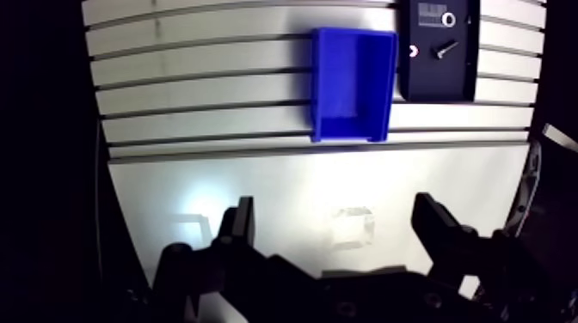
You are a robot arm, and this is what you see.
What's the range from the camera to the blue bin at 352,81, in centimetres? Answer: 47 cm
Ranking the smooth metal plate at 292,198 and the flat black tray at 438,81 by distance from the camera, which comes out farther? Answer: The smooth metal plate
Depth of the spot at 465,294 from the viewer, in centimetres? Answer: 70 cm
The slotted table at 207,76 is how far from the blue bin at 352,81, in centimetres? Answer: 21 cm
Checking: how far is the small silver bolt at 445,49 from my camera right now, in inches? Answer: 17 in
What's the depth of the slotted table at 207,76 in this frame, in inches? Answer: 18 in
